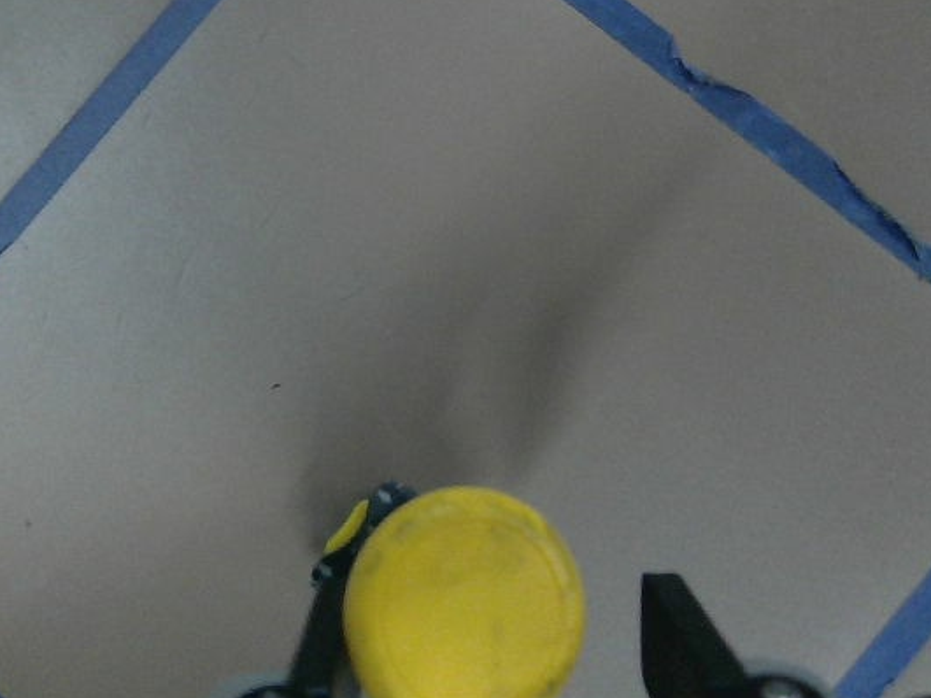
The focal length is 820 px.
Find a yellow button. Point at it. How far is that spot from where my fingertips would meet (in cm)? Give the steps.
Where the fingertips would meet: at (498, 620), depth ≈ 16.0 cm
Yellow button: at (463, 593), depth ≈ 13.4 cm
Forward = object depth − fingertip depth = 13.4 − 16.0 = -2.6 cm
Right of the fingertips ≈ -0.8 cm
Down from the fingertips ≈ -1.4 cm
Total distance = √(forward² + right² + down²) = √((-2.6)² + (-0.8)² + (-1.4)²) = 3.1 cm
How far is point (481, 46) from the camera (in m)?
0.212
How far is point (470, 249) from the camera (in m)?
0.209
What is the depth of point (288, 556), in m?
0.206
